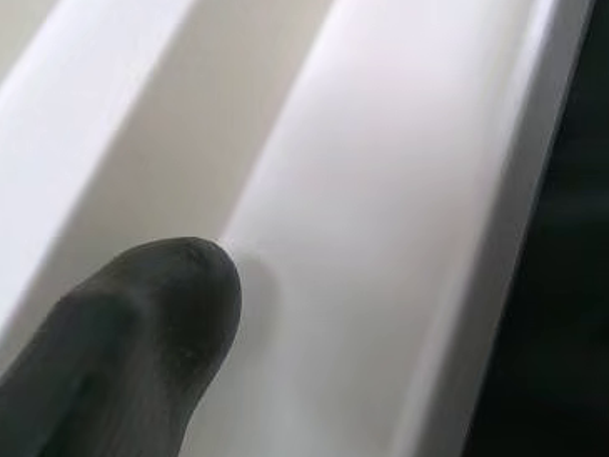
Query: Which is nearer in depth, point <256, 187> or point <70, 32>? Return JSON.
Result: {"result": "point <256, 187>"}
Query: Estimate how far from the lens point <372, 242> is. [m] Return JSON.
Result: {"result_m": 0.117}
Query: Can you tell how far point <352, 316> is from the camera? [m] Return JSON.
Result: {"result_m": 0.111}
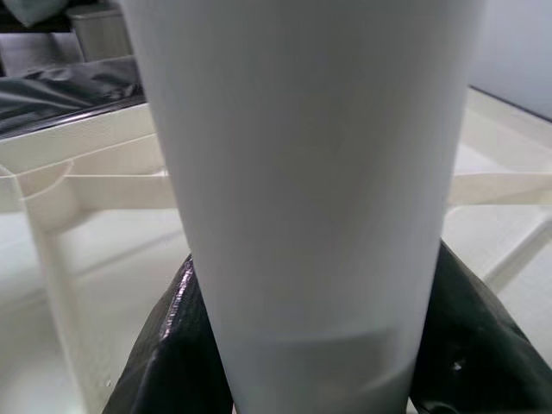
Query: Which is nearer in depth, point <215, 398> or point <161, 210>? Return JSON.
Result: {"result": "point <215, 398>"}
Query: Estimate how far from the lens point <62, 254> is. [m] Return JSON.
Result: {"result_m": 0.260}
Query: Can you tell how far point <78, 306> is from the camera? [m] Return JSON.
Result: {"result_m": 0.232}
